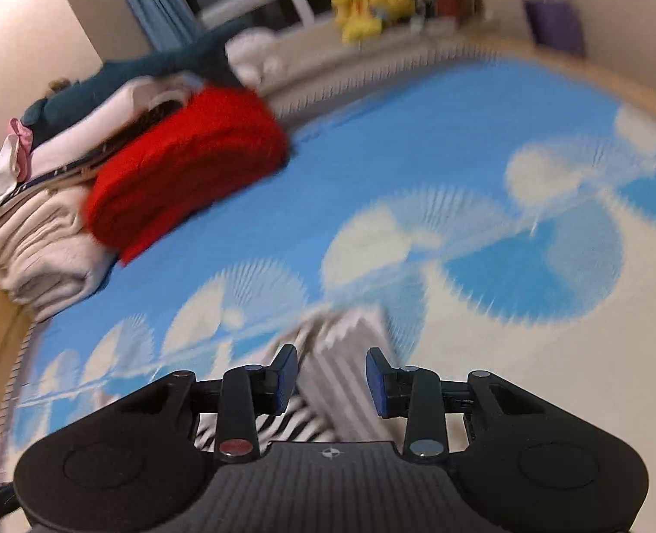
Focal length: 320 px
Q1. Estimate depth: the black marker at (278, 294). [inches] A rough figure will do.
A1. not in this picture

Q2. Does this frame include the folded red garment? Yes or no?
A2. yes

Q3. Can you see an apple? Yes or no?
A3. no

